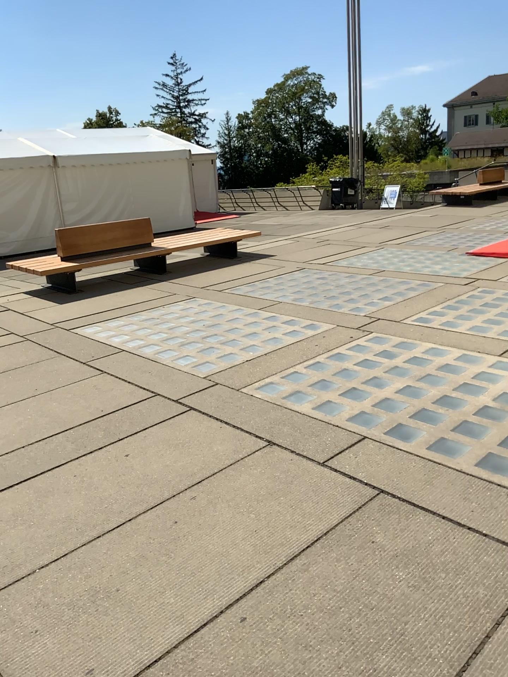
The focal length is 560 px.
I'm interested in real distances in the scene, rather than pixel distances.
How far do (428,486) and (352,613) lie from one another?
86cm

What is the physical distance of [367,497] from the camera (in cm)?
265

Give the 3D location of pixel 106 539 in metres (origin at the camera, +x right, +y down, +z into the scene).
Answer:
(-0.65, 0.92, 2.48)

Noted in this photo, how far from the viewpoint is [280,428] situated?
3.35 metres

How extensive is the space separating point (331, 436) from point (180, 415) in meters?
1.03

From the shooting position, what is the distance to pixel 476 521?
7.89ft

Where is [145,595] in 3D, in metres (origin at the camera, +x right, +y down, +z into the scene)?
(-0.41, 1.00, 2.13)

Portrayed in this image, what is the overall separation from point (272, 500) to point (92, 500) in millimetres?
893

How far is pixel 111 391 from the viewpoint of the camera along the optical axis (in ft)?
13.6

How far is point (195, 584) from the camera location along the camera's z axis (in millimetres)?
2168

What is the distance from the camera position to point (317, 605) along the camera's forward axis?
79.7 inches

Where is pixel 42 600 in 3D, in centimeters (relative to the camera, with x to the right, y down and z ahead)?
(-80, 103, 214)

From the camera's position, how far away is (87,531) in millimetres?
2545

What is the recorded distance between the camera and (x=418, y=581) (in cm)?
211

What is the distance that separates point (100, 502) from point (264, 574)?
3.20 ft

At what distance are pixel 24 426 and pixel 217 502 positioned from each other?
1629mm

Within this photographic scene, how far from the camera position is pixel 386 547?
90.8 inches

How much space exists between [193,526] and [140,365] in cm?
225
